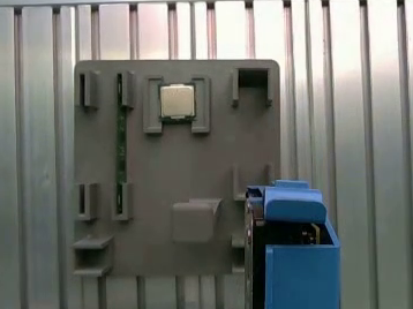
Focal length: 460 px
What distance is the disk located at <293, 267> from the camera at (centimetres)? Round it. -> 12
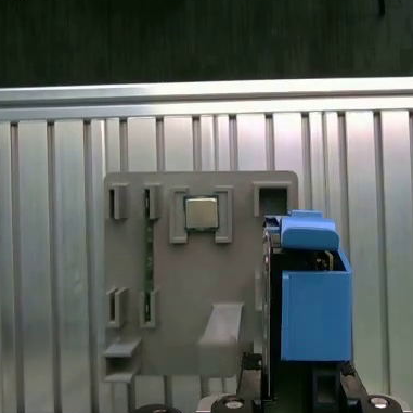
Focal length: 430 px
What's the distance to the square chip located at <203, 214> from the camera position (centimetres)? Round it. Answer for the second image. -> 44
